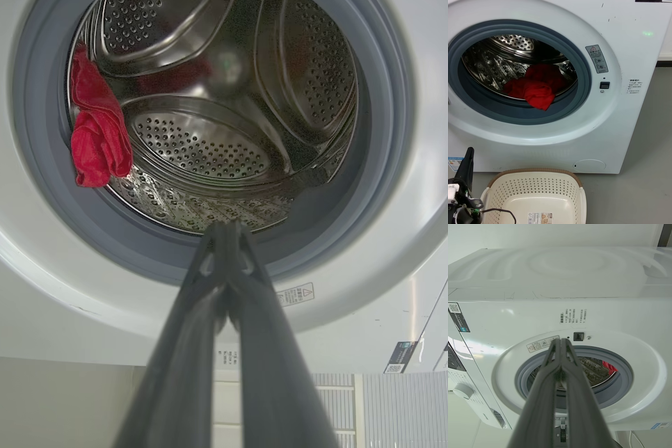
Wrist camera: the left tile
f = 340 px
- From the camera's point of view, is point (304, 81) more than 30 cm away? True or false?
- True
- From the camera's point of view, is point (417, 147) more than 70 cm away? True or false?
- False
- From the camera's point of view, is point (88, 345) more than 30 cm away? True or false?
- True
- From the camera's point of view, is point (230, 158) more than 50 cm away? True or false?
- True
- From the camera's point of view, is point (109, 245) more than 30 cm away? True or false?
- True
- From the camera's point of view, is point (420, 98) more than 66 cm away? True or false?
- False
